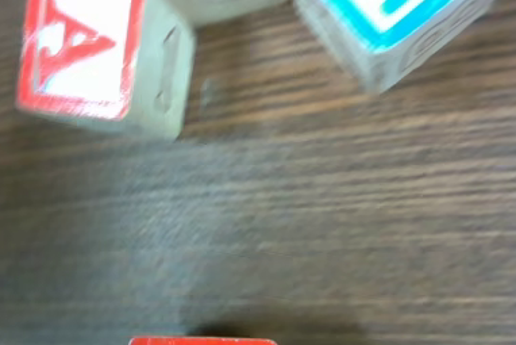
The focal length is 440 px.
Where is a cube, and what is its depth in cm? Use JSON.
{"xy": [108, 39], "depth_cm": 9.2}
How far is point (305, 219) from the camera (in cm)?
10.9
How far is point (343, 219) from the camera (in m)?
0.11
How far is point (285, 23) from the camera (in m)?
0.11
